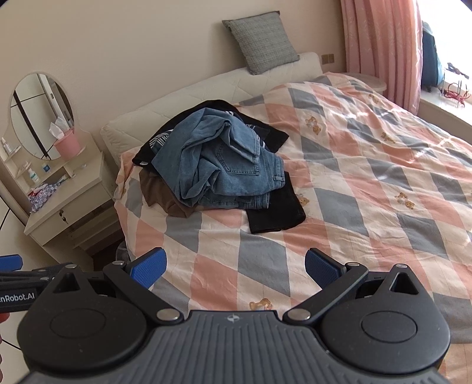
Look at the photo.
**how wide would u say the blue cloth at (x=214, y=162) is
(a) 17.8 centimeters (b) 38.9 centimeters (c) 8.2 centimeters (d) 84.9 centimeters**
(b)

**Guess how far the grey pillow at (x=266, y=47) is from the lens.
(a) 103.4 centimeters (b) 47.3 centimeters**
(a)

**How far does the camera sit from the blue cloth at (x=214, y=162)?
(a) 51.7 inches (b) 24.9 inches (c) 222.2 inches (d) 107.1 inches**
(b)

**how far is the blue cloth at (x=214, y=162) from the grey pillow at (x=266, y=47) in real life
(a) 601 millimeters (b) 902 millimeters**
(b)

